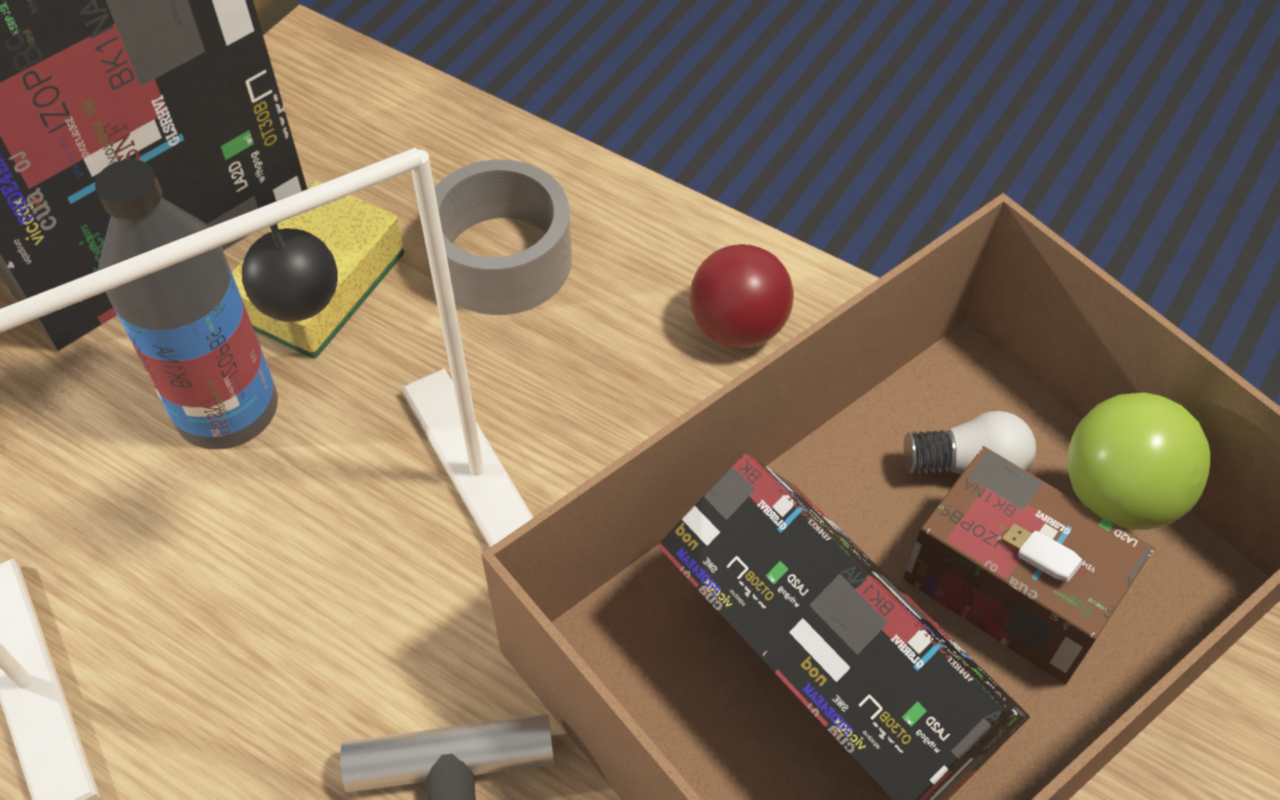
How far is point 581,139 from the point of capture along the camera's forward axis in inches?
39.62

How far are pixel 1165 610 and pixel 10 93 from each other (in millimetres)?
710

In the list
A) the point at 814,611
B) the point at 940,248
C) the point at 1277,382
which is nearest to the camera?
the point at 814,611

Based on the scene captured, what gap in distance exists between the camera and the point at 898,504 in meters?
0.831

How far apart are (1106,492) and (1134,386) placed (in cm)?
10.0

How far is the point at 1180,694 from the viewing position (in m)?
0.766

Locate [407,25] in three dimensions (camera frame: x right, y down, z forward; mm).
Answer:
(-370, -596, 2190)

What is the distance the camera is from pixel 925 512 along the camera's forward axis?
0.828 metres

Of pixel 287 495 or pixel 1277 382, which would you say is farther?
pixel 1277 382

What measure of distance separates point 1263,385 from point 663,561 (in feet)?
4.203

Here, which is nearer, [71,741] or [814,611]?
[814,611]

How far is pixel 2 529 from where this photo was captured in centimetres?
82.5

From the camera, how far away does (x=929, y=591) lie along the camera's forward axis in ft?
2.599

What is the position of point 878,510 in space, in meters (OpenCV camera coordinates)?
(0.144, 0.067, 0.829)

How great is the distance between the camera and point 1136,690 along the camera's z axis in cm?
76.5

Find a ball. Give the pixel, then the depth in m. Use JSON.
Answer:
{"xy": [290, 275], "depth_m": 0.607}

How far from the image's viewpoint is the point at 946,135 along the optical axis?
205.5 cm

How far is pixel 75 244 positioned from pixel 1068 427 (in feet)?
2.063
